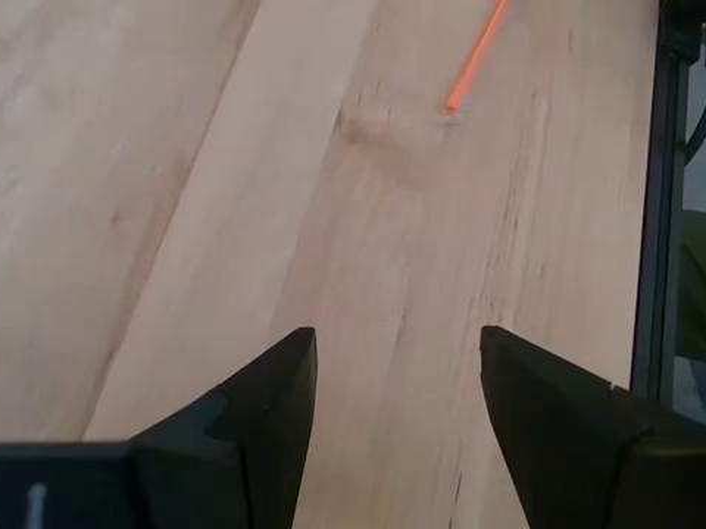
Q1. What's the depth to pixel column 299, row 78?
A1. 20.1 cm.

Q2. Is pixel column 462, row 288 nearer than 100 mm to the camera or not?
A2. No.

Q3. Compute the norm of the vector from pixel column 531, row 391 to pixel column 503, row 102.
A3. 17.7 cm.

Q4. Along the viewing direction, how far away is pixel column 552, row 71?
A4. 23.4 cm.

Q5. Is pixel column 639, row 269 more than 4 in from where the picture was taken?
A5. Yes.

